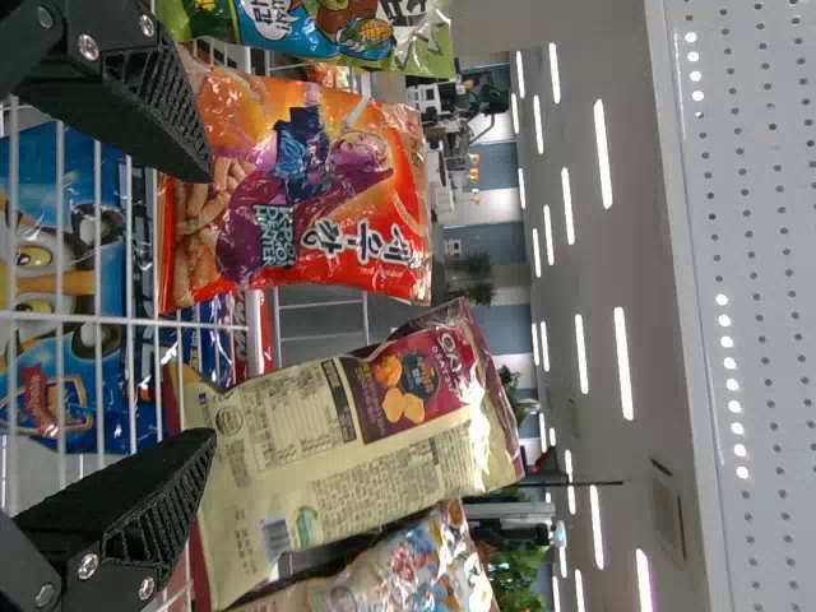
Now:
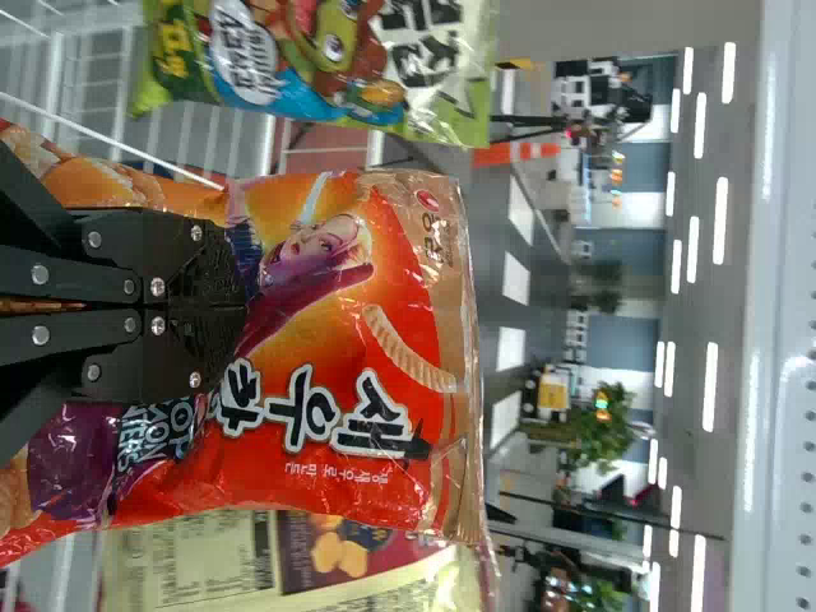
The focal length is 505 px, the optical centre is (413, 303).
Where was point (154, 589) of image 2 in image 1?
[255, 457]
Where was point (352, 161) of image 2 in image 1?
hidden
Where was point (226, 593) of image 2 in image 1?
[318, 449]
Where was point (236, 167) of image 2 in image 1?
hidden
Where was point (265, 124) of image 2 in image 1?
hidden
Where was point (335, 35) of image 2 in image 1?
out of view
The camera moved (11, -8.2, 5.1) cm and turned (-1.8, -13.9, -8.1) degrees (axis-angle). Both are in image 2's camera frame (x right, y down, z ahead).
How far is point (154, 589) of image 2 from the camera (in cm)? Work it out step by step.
Match in image 1: (255, 457)
Lens distortion: small
With the camera's turn undone = (255, 457) rotated by (1.8, 13.9, 8.1) degrees = (365, 419)
Disparity in x = 365 - 154 = 211 px
Pixels from centre = 365 - 413 = -48 px
Depth = (focal length * move right - pixels from centre * move ahead) / disparity = (505 * 11 - (-48) * 5.1) / 211 = (5555 - (-244.8)) / 211 = 5799.8 / 211 = 27.5 cm
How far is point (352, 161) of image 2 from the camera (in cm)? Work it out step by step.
Match in image 1: hidden, so can't triangulate
Depth by eye ~ 38.1 cm
